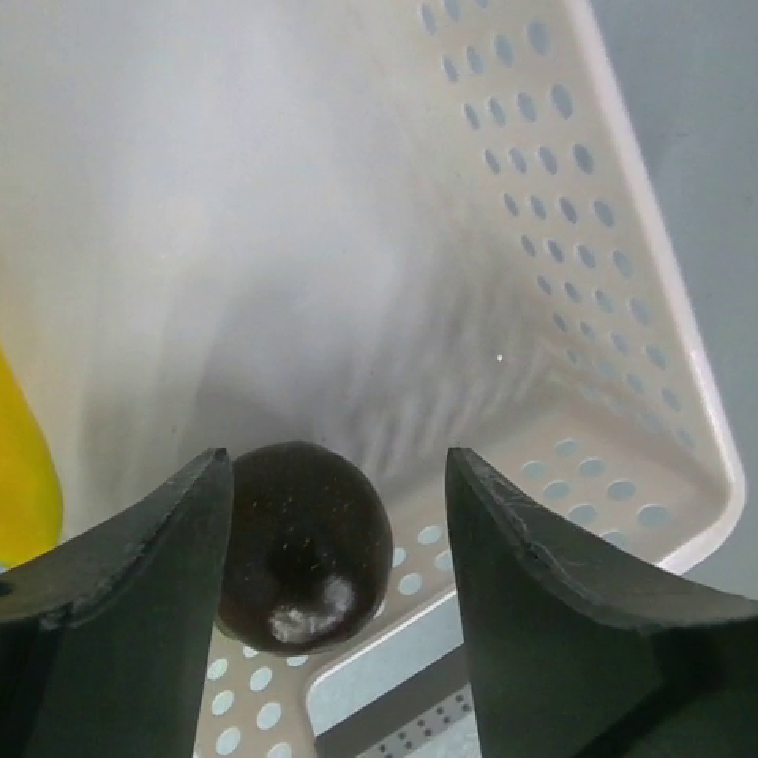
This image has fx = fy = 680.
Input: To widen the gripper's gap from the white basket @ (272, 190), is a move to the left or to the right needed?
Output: Right
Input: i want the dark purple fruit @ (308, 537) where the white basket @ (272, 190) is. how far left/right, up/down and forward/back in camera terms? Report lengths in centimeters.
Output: Left 1.3cm, up 10.3cm and forward 2.8cm
